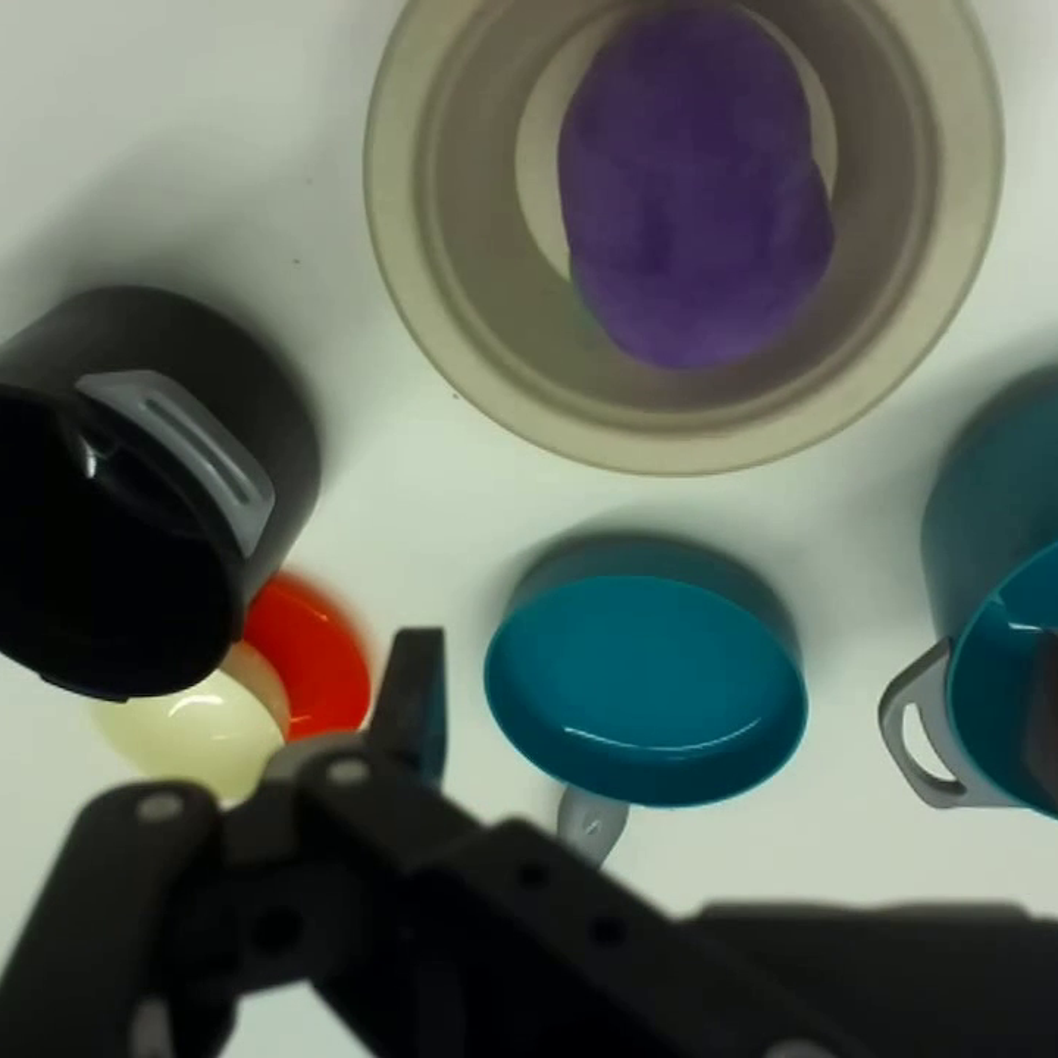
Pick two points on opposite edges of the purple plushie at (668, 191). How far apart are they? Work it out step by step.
Real span ≈ 6.1 cm
Edges: (563, 209), (817, 167)
Span in the image = sqrt((817 - 563)^2 + (209 - 167)^2) = 257 px
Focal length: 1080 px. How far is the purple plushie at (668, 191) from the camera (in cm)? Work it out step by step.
Distance = focal length * real span / span in the image = 1080 * 6.1 / 257 = 25.6 cm
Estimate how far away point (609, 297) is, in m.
0.265
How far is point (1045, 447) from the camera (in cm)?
29.5
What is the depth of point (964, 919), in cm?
9.7
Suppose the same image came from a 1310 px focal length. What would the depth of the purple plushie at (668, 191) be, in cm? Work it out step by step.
Distance = focal length * real span / span in the image = 1310 * 6.1 / 257 = 31.1 cm
